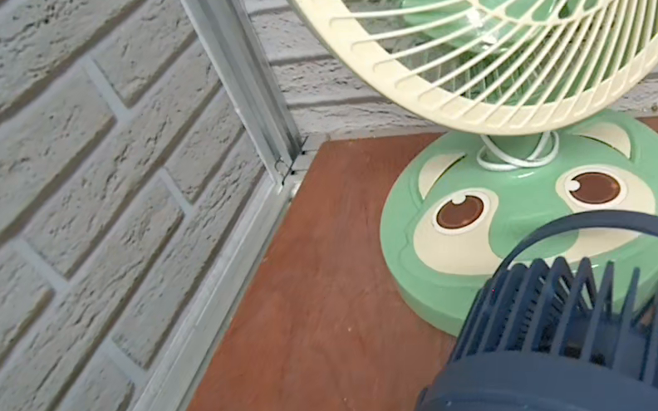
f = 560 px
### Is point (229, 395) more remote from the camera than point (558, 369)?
yes

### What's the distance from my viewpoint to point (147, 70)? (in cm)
45.5 cm

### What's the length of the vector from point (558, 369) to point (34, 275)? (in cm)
32.2 cm

